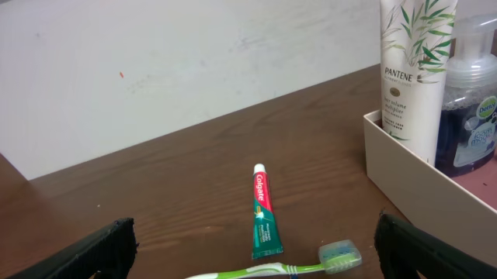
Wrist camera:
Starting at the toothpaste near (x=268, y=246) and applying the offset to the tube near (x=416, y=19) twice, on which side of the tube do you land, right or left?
right

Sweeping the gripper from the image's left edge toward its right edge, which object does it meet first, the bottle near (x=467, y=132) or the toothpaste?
the toothpaste

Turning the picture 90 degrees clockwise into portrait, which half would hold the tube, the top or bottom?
bottom

